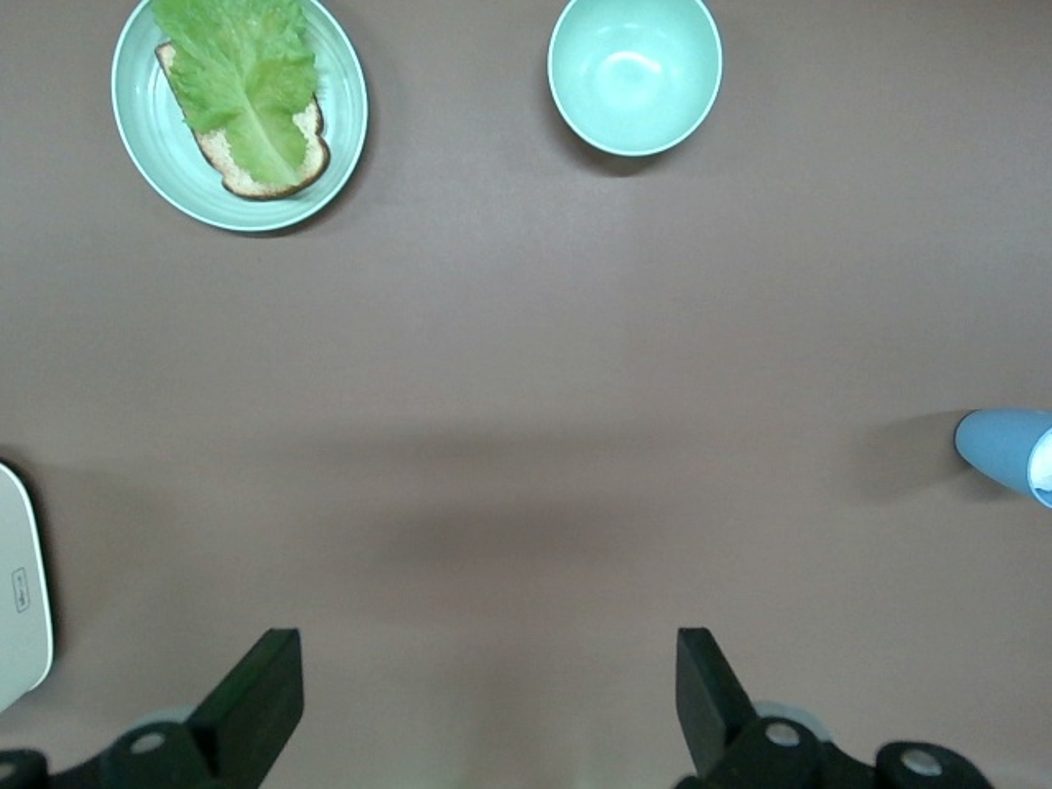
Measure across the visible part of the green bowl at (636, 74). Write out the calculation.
True size ≈ 13.6 cm
Edge pixels: (548, 78), (720, 78)
Size in the image = 720 − 548 = 172 px
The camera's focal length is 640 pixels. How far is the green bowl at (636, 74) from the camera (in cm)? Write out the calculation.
Distance from the camera = focal length × true size / size in the image = 640 × 13.6 / 172 = 50.6 cm
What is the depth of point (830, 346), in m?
0.591
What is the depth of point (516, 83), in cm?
53.8
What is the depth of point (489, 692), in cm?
63.5
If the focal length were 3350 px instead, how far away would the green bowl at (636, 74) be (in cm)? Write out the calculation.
Distance from the camera = focal length × true size / size in the image = 3350 × 13.6 / 172 = 264.9 cm
